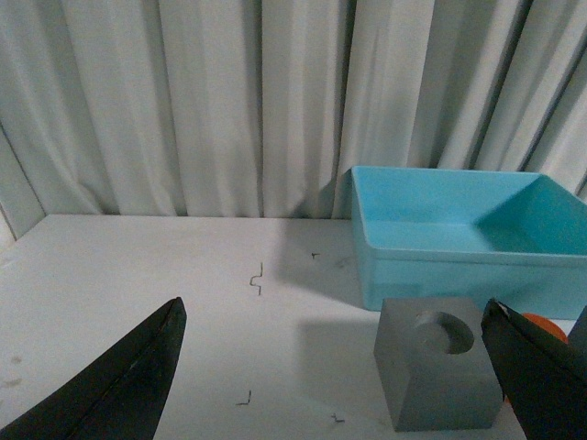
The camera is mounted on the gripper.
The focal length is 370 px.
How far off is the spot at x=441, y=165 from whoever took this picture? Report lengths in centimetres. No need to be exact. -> about 60 centimetres
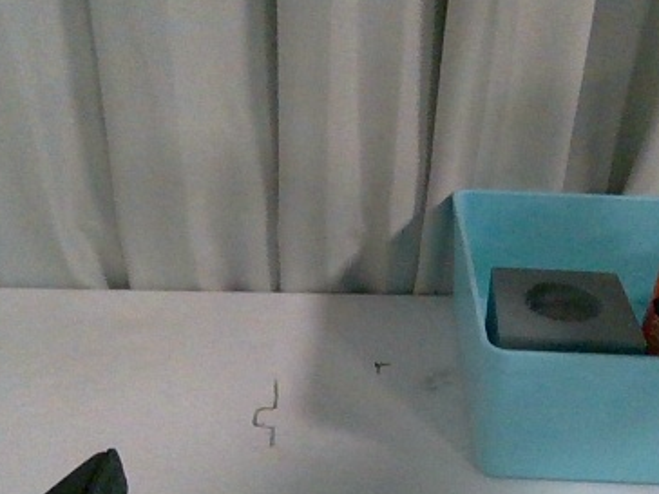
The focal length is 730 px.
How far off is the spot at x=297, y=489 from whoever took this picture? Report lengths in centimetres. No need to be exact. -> about 44 centimetres
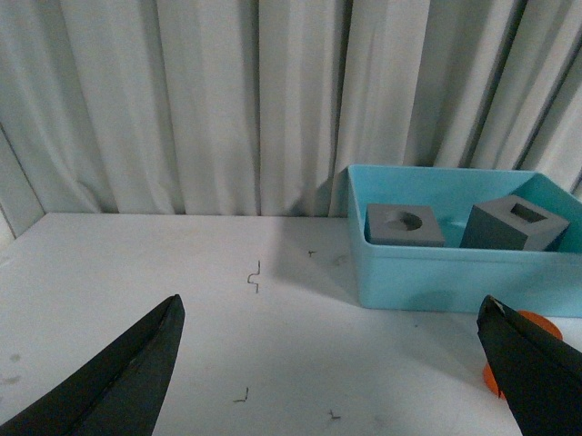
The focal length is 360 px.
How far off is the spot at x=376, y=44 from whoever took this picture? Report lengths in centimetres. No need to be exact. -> about 48 centimetres
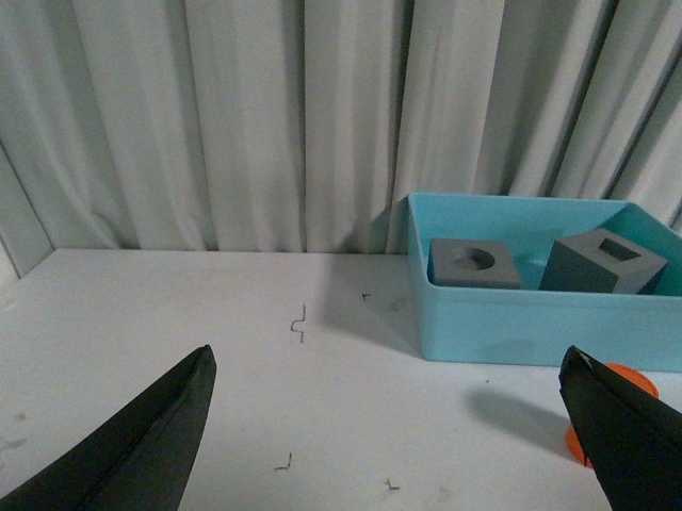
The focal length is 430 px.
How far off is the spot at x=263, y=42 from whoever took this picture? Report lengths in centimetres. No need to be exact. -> about 49 centimetres
